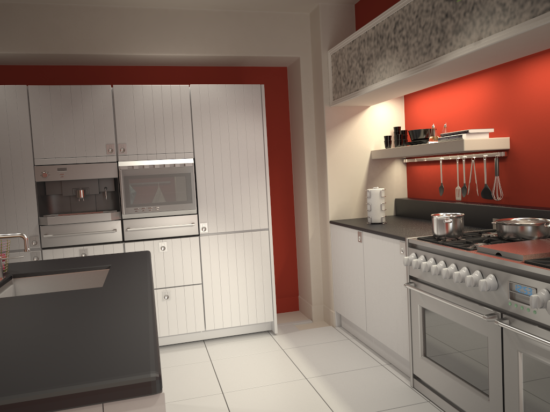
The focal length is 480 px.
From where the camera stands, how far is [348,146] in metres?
4.48

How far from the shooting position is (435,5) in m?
2.79

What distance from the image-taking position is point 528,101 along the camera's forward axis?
3.14 meters

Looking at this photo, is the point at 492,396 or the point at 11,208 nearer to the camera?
the point at 492,396

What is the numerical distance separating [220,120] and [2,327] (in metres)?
2.82

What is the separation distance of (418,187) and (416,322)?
1.71 m

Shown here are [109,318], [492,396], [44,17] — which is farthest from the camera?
[44,17]

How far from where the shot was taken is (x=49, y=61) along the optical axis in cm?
429

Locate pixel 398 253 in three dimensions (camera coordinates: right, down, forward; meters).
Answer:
(0.85, 0.35, 3.28)

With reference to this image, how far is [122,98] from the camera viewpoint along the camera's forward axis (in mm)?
3897

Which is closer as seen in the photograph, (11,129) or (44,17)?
(11,129)

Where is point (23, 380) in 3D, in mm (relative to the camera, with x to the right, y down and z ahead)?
(-595, 421, 1129)

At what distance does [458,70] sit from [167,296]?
9.38ft

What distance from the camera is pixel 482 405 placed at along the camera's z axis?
2516 millimetres

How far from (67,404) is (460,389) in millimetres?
2296

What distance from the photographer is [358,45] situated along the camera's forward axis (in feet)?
12.4

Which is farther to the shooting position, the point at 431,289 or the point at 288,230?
the point at 288,230

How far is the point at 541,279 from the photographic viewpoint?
212 cm

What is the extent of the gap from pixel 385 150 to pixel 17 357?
140 inches

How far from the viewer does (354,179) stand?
451cm

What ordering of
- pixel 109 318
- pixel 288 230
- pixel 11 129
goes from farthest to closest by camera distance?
pixel 288 230, pixel 11 129, pixel 109 318

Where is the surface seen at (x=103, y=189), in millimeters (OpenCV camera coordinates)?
(-1453, -120, 4046)

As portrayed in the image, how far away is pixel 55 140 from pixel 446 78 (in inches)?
117
